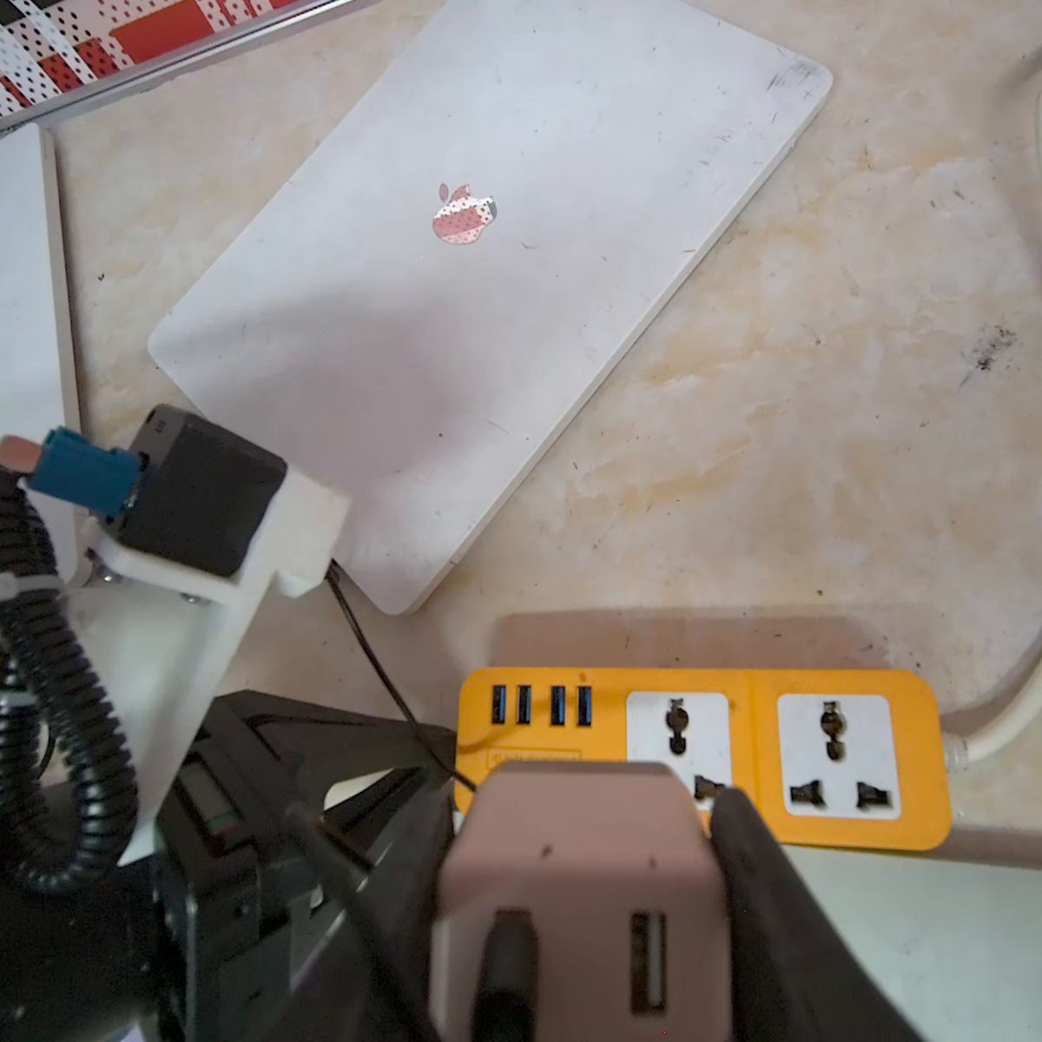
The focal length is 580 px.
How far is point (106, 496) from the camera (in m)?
0.122
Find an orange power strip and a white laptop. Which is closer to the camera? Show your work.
Orange power strip: pixel (827, 743), depth ≈ 18.6 cm
White laptop: pixel (410, 319), depth ≈ 28.1 cm
Comparison: 18.6 < 28.1
Closer: orange power strip
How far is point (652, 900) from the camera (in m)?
0.077
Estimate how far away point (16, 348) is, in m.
0.329
